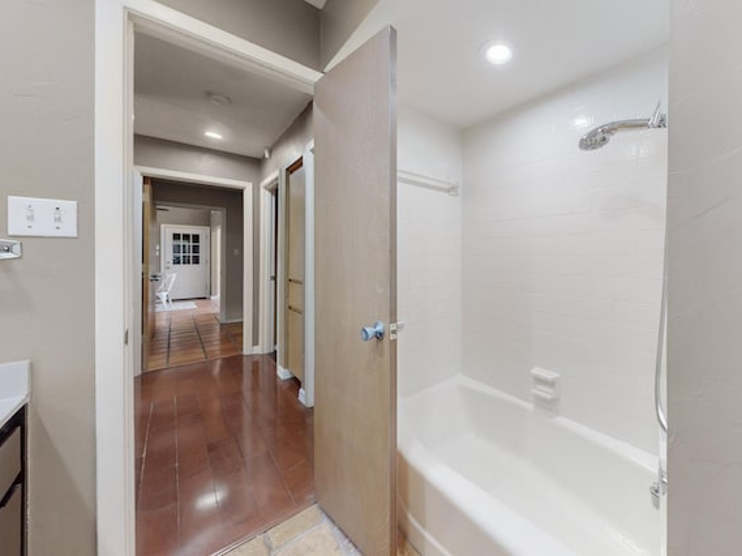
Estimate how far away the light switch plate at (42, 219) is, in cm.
89.3
